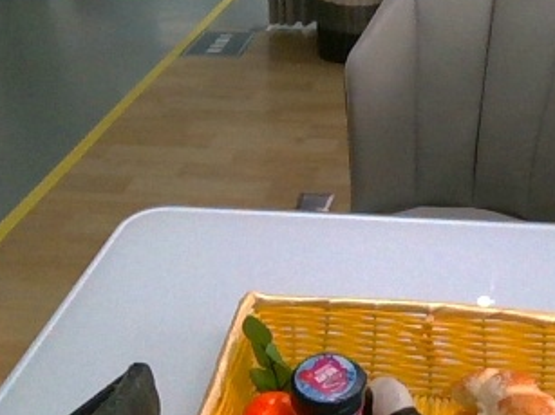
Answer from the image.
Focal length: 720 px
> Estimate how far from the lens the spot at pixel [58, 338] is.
Roughly 0.677 m from the viewpoint.
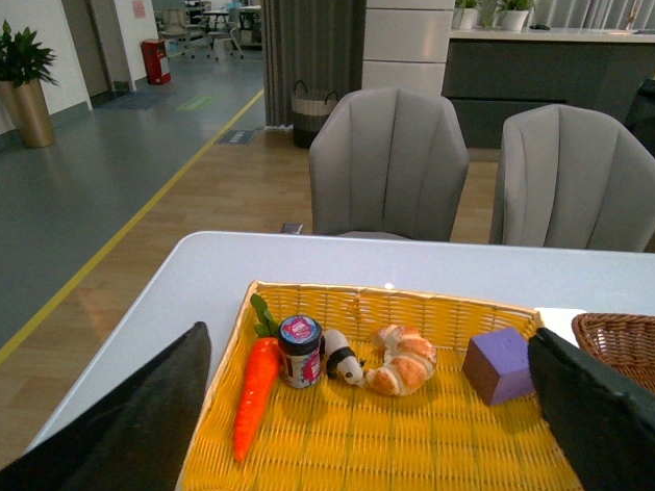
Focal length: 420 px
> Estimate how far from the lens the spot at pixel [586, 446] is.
Roughly 0.080 m from the viewpoint.
